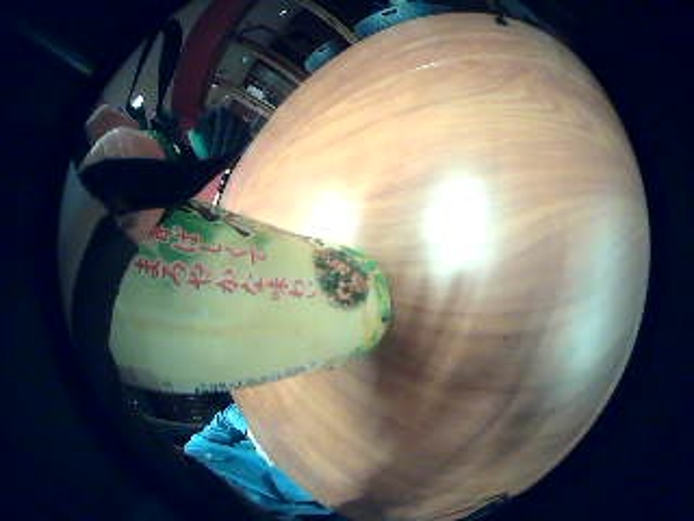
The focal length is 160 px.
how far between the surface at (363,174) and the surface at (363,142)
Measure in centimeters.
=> 3.8cm.
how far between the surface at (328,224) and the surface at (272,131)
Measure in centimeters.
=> 56.6cm.
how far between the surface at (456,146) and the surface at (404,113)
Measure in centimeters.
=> 6.1cm.
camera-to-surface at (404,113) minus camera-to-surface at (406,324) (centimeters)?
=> 3.0cm.
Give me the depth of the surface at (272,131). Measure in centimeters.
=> 44.5cm.
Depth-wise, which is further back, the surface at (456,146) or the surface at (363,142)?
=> The surface at (363,142).
